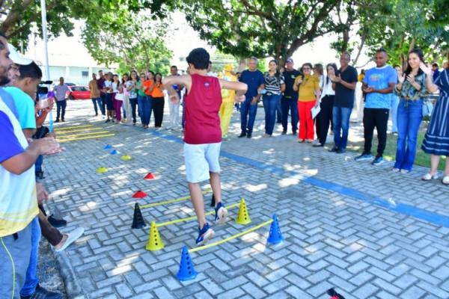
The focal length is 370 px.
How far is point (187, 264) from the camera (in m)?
3.264
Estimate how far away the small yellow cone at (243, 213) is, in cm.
455.1
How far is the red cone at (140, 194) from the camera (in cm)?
552.0
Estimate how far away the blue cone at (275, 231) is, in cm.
395.7
